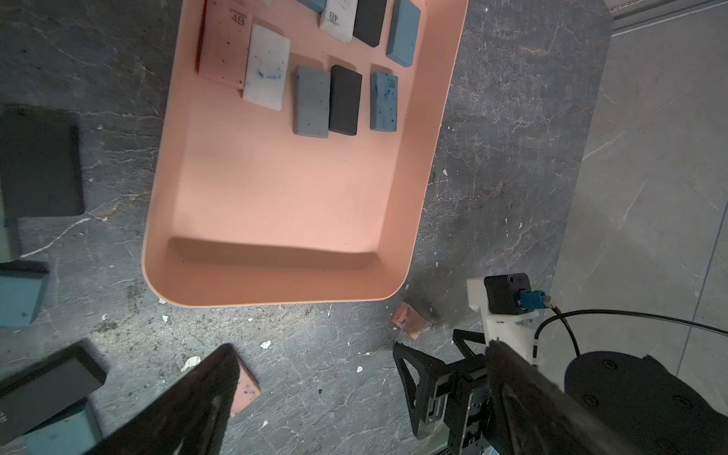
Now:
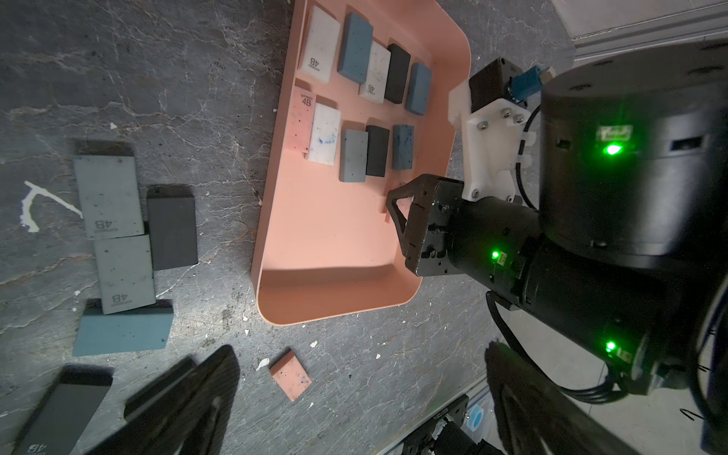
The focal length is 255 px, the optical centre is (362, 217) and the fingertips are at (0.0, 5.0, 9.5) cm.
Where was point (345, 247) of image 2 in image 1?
[306, 222]
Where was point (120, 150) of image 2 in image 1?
out of view
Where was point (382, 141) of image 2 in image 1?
[351, 89]
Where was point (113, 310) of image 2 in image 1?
out of view
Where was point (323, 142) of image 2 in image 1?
[265, 76]
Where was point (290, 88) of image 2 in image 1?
out of view
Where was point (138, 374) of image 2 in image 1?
[0, 360]
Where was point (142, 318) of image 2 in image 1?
out of view
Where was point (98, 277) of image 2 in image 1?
out of view
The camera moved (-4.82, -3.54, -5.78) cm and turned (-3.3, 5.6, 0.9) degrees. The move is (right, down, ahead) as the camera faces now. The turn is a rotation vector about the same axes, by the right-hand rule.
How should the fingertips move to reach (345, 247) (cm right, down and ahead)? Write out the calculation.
In image 1: (306, 222)
Lens distortion: small
Corrected for the turn = (306, 222) rotated by (3.3, -5.6, -0.9) degrees = (279, 208)
Shift in x = 279 - 345 = -66 px
Pixels from centre = 279 - 362 = -83 px
Depth = (focal length * move right - pixels from centre * move ahead) / shift = (255 * (-4.82) - (-83) * (-5.78)) / (-66) = (-1229.1 - 479.74) / (-66) = -1708.84 / (-66) = 25.9 cm
Right of the camera ~ -1.8 cm
Down from the camera ~ 2.8 cm
From the fingertips = (right, down, depth) - fingertips = (-1.8, 2.8, 25.9) - (0.0, 5.0, 9.5) = (-1.8, -2.2, 16.4) cm
Would the fingertips close on that exact spot? no
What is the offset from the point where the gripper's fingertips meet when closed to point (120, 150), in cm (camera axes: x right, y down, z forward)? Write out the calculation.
In image 1: out of view, so can't triangulate
Depth ~ 14.8 cm
Right of the camera ~ -14.2 cm
Down from the camera ~ -3.7 cm
From the fingertips = (right, down, depth) - fingertips = (-14.2, -3.7, 14.8) - (0.0, 5.0, 9.5) = (-14.2, -8.7, 5.3) cm
Would the fingertips close on that exact spot? no
